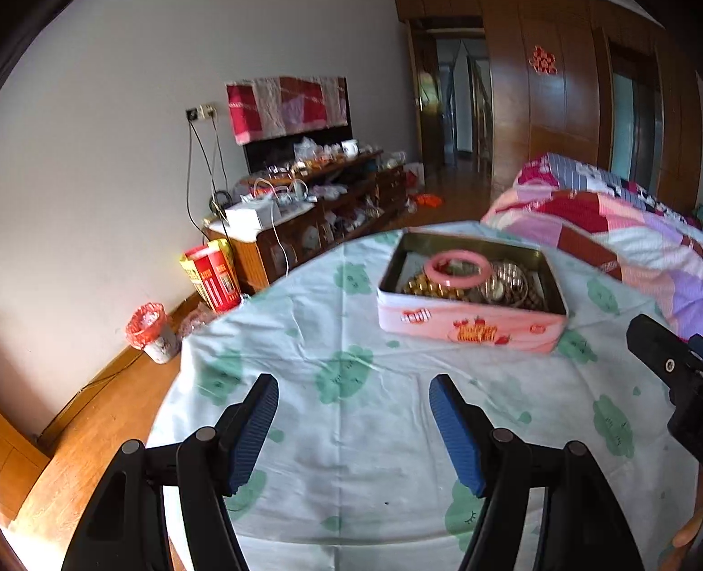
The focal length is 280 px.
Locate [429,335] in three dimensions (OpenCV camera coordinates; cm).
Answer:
(7.9, 5.0, 27.0)

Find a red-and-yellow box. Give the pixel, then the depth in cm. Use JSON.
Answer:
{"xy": [212, 275], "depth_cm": 121.5}

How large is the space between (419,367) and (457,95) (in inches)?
189.74

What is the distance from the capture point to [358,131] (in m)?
2.054

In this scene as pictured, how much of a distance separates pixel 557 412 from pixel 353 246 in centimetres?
35.3

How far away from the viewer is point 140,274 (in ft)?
3.594

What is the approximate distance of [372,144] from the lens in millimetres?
2236

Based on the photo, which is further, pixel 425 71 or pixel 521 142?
pixel 425 71

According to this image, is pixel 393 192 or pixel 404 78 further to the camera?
pixel 404 78

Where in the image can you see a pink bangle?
[461, 267]

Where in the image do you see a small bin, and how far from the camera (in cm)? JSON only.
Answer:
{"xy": [151, 327], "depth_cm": 97.5}

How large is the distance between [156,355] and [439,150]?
3818mm

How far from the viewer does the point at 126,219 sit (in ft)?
3.183

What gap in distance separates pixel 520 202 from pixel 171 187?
1529 mm

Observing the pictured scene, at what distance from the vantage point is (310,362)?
258mm

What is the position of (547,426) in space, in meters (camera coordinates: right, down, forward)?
(0.162, 0.113, 0.165)

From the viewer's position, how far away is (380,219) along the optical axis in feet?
6.174

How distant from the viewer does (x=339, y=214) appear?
1.648 m

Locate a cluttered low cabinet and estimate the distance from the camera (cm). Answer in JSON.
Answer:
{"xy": [314, 207], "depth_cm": 132.3}

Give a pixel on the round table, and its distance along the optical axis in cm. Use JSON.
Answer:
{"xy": [350, 429], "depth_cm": 19.9}

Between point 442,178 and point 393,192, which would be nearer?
point 393,192

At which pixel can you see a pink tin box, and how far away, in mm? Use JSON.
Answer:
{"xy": [467, 329], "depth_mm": 250}

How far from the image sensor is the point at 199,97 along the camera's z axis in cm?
105.0
